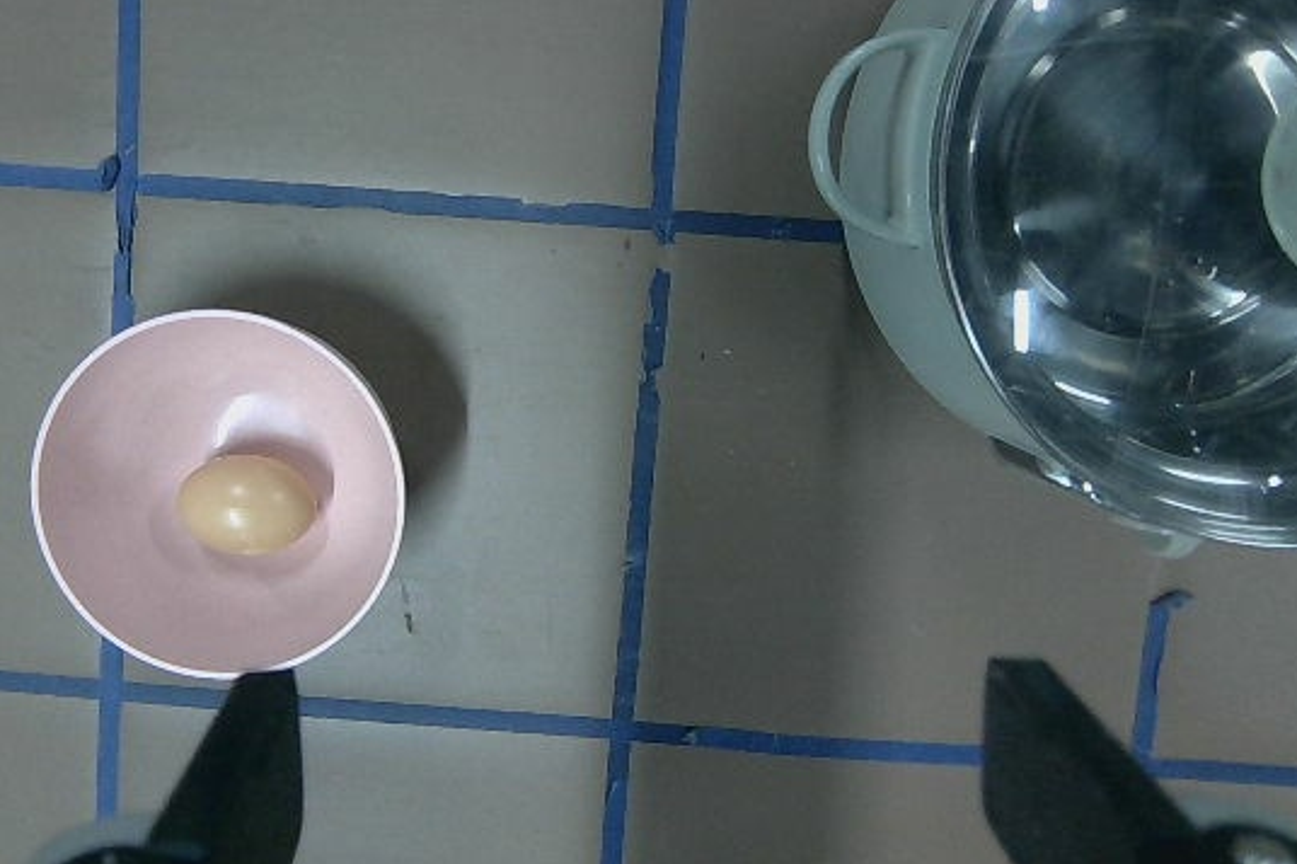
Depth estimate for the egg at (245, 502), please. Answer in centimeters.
47.7
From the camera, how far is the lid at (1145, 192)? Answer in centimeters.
44.8
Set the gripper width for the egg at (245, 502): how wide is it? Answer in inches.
2.3
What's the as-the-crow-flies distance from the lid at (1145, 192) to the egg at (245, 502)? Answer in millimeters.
390
